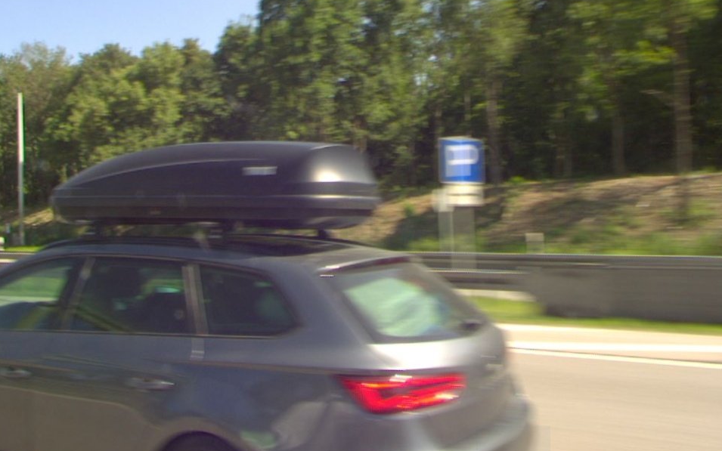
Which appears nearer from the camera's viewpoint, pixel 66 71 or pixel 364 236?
pixel 364 236

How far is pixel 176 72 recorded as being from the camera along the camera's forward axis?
4920 centimetres

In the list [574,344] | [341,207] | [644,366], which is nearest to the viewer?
[341,207]

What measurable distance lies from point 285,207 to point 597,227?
28.8m

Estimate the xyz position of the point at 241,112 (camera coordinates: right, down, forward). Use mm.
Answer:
(-8594, -7684, 52243)

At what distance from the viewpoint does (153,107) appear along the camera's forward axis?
47515 millimetres

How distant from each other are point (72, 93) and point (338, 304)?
62.9 metres

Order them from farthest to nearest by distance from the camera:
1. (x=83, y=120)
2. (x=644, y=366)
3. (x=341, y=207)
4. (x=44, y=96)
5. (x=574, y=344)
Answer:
1. (x=44, y=96)
2. (x=83, y=120)
3. (x=574, y=344)
4. (x=644, y=366)
5. (x=341, y=207)

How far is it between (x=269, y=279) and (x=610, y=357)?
6.81 metres

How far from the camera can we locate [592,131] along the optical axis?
45.7 m

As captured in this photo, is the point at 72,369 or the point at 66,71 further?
the point at 66,71

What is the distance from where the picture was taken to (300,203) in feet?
10.6

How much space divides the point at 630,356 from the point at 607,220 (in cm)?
2292

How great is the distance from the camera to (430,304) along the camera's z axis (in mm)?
2761

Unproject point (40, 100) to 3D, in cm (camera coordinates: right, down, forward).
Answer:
(-3181, -1194, 7146)

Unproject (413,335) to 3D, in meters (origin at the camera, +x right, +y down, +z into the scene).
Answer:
(0.20, 0.42, 2.98)

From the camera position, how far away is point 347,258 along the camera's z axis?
9.83 feet

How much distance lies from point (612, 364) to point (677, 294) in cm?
371

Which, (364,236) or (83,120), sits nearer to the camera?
(364,236)

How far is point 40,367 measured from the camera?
3517mm

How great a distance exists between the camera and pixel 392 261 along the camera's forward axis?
2.91 metres

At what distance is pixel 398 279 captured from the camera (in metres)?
2.79

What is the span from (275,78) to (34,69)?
131ft
